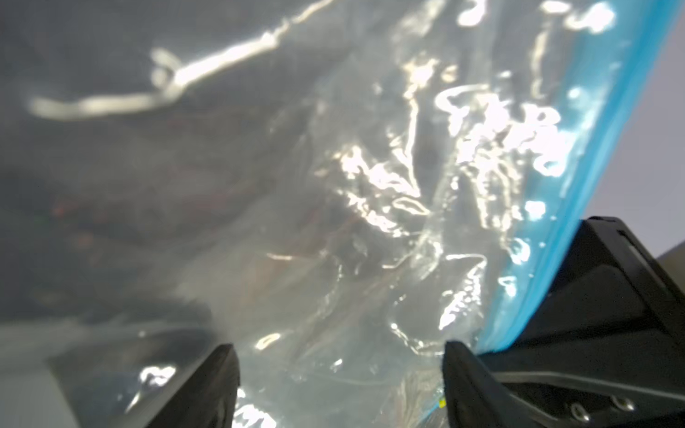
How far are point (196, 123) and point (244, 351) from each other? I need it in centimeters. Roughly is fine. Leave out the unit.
8
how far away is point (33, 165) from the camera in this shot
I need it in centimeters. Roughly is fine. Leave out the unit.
6
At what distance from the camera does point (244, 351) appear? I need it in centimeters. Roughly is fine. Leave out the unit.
12
